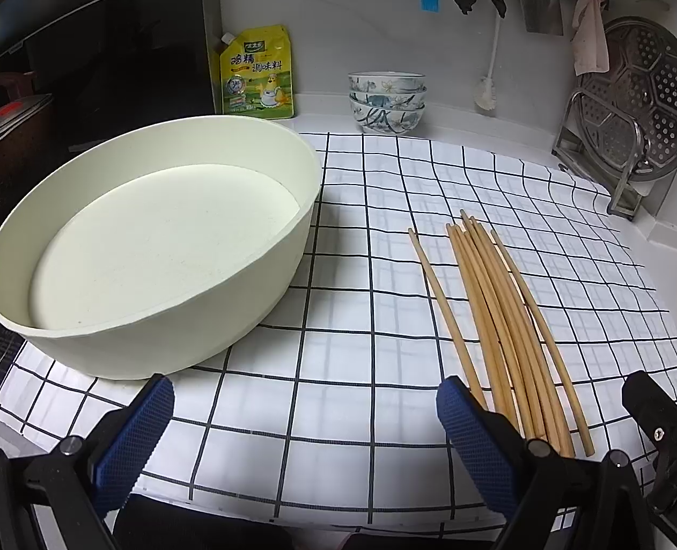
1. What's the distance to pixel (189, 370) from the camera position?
It's 19.2 centimetres away.
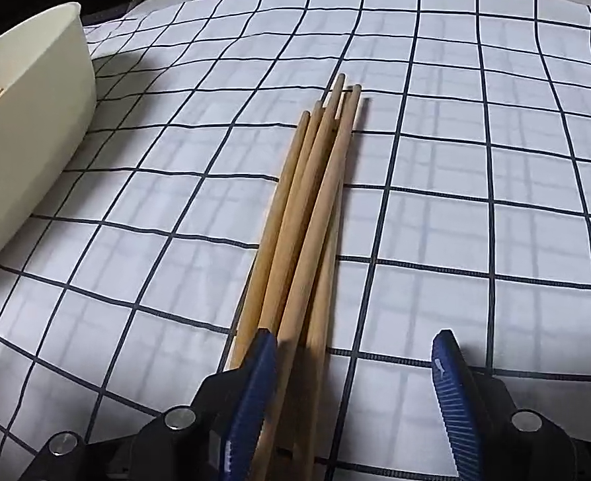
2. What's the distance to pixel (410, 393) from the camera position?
It's 12.4 centimetres away.
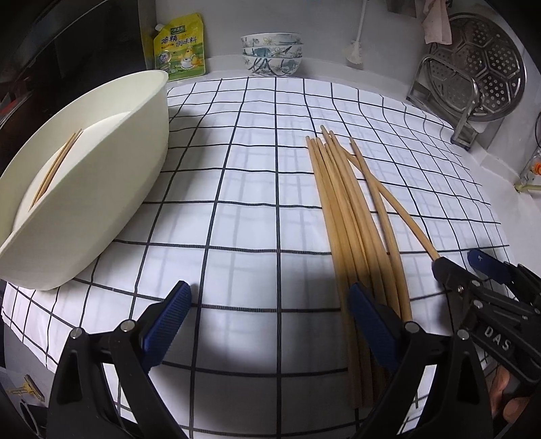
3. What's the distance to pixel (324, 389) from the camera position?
It's 8.7 centimetres away.
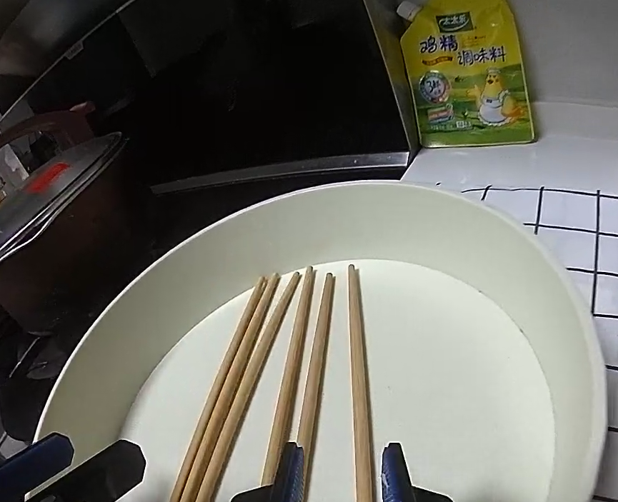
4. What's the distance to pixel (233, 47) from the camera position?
It's 47.1 centimetres away.
